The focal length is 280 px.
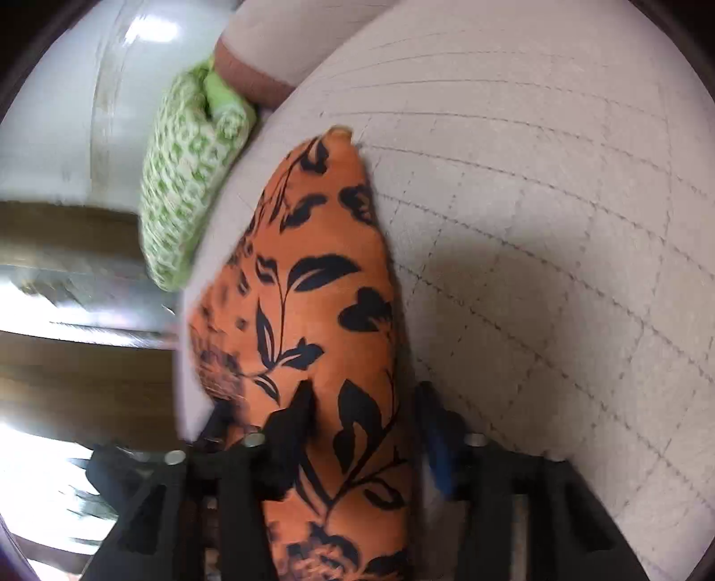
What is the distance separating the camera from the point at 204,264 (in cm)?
50.9

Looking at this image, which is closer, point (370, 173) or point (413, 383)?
point (413, 383)

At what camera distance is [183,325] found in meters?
0.64

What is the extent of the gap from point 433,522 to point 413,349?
0.08 metres

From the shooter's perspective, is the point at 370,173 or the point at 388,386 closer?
the point at 388,386

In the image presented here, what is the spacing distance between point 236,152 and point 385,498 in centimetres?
51.7

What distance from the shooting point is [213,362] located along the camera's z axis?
191 millimetres

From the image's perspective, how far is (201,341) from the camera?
21.8cm

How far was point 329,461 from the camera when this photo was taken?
8.7cm

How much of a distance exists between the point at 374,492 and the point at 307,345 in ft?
0.21

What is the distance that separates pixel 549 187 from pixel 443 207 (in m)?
0.05

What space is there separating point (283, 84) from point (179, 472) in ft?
1.79

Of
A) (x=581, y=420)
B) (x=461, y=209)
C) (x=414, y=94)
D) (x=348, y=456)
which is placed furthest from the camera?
(x=414, y=94)

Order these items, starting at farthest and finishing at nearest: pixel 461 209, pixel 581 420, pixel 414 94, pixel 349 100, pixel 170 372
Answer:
pixel 170 372, pixel 349 100, pixel 414 94, pixel 461 209, pixel 581 420

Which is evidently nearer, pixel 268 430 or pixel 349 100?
pixel 268 430

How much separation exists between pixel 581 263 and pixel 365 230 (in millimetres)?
91

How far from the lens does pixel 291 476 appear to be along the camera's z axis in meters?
0.06

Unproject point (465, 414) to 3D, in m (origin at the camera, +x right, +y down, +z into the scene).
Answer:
(0.041, 0.047, 0.093)

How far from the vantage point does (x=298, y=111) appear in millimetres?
304

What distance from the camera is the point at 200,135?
1.188 feet

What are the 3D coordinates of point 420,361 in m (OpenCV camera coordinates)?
(0.027, 0.030, 0.114)

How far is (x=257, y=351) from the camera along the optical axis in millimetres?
132

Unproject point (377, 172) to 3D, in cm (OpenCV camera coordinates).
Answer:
(1.2, -7.2, 15.9)
